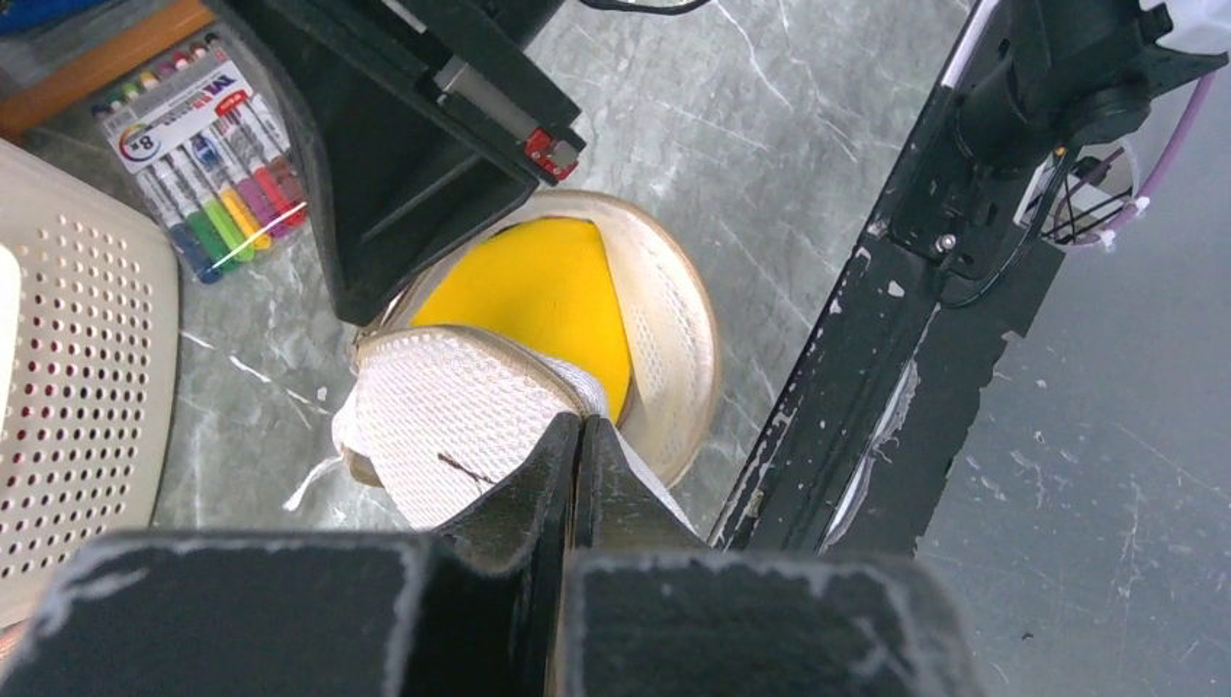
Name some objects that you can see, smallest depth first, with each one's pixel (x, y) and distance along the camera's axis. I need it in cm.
1. white plastic basket: [89, 291]; 31.6 cm
2. yellow object: [232, 202]; 38.9 cm
3. marker pen set: [206, 154]; 39.3 cm

